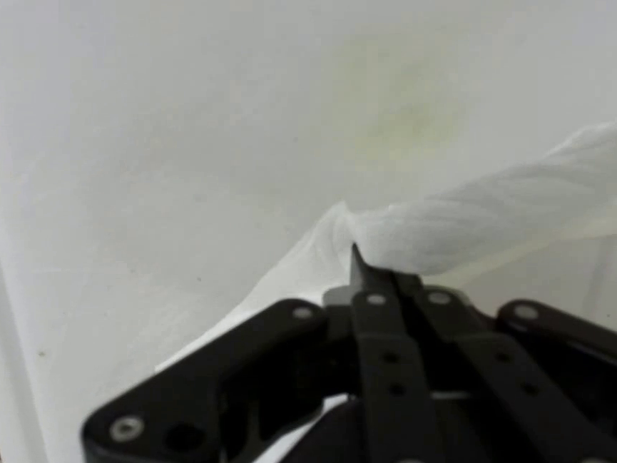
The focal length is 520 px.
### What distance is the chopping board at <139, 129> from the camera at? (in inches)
7.0

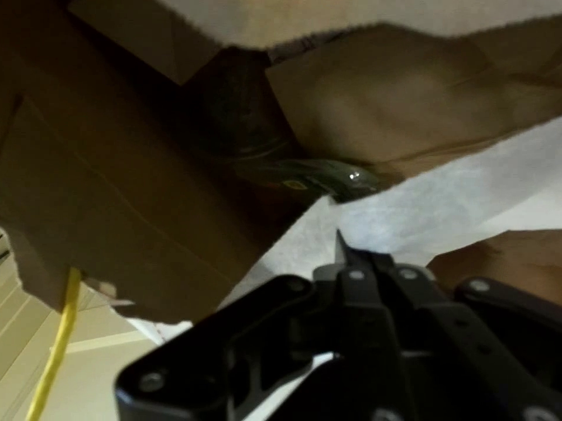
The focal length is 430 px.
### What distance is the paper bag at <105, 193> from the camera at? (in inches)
5.5

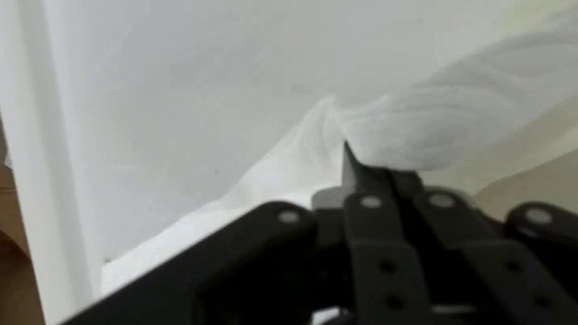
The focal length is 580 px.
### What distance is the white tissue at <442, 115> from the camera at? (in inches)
6.3

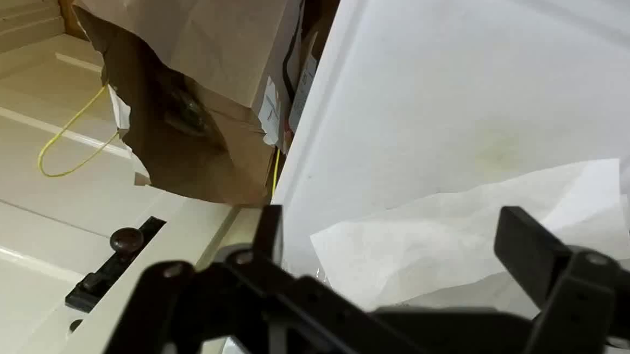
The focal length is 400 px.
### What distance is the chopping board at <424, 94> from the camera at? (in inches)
13.2

